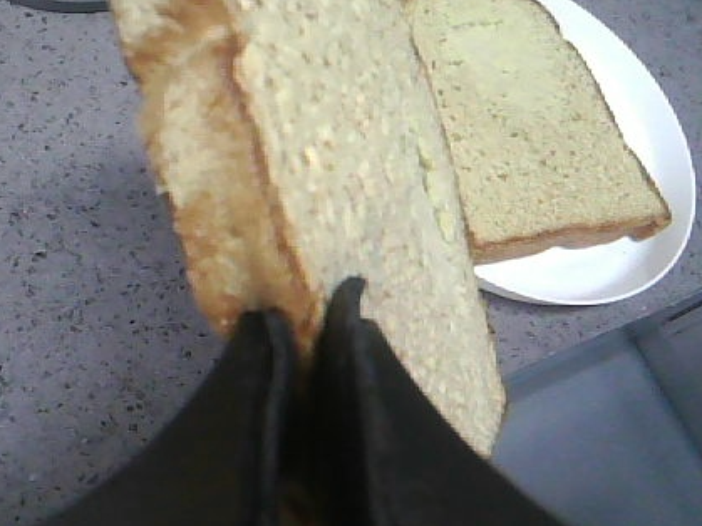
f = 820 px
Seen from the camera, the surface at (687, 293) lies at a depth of 39.3 cm.
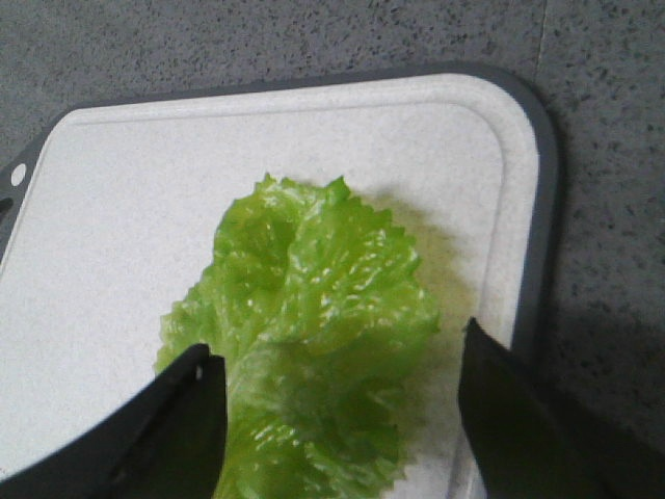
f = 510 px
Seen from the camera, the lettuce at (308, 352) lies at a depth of 14.6 cm.
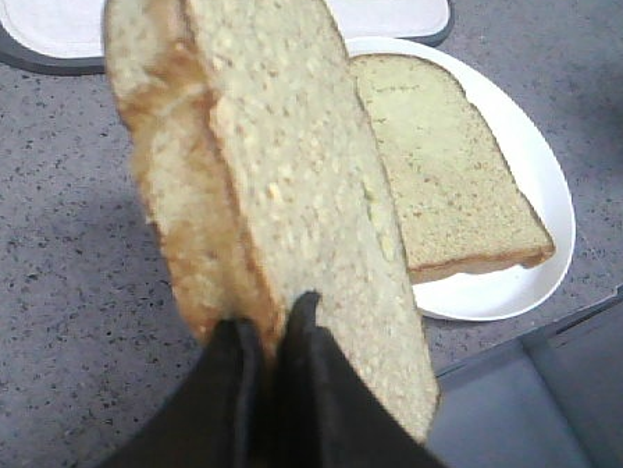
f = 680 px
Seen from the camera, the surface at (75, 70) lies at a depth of 33.8 cm.
